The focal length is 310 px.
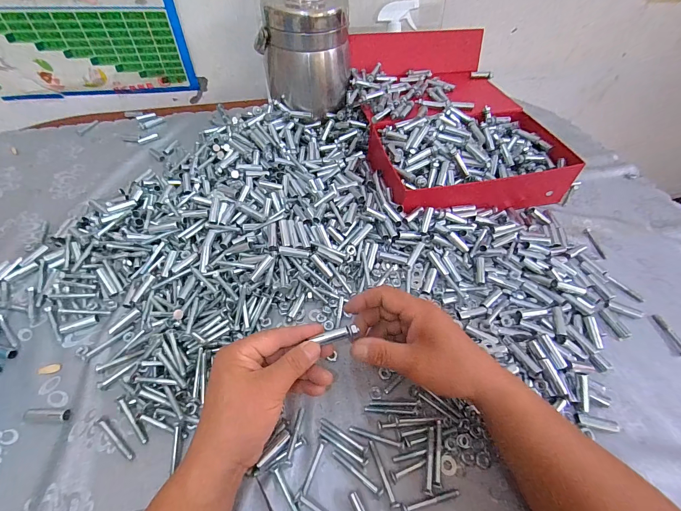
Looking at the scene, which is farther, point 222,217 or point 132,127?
point 132,127

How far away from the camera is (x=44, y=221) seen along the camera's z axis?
0.490 meters

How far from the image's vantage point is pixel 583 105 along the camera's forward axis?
3.087 feet

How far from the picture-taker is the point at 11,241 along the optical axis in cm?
46.6

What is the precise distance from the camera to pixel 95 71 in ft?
2.112

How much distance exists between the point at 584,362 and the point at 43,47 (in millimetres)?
1021

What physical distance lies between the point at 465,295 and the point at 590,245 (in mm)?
241

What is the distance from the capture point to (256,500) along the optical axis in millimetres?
285

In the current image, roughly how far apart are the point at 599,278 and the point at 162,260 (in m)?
0.608

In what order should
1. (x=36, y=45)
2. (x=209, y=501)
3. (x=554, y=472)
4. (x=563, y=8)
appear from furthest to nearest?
1. (x=563, y=8)
2. (x=36, y=45)
3. (x=554, y=472)
4. (x=209, y=501)

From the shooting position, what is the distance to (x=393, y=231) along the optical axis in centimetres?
45.1

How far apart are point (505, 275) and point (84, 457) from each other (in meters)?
0.526

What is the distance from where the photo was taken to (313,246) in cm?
43.5

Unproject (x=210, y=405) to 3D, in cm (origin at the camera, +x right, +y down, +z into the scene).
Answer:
(-10.2, 11.8, 24.6)

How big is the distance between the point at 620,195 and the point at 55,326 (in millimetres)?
883

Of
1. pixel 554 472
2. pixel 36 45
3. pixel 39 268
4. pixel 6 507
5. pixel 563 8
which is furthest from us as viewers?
pixel 563 8

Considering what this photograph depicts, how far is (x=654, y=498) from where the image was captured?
237mm

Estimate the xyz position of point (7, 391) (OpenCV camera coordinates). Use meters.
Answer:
(-0.360, 0.146, 0.338)

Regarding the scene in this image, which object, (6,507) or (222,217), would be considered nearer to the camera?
(6,507)

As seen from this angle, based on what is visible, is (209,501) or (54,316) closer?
(209,501)

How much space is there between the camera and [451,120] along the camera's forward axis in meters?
0.548

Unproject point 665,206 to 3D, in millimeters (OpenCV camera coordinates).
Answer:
(561, -84, 540)

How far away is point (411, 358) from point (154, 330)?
29.4 centimetres
